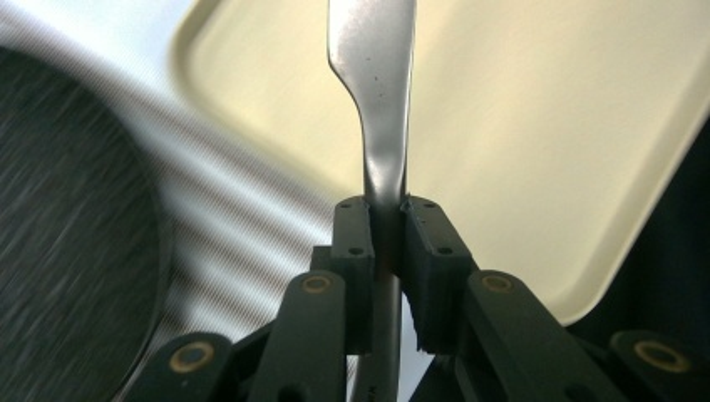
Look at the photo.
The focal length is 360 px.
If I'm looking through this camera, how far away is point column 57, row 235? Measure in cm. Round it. 19cm
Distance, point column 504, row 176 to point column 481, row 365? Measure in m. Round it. 0.17m
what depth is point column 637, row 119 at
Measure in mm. 216mm
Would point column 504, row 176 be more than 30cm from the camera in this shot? Nope
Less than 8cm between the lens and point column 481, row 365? Yep
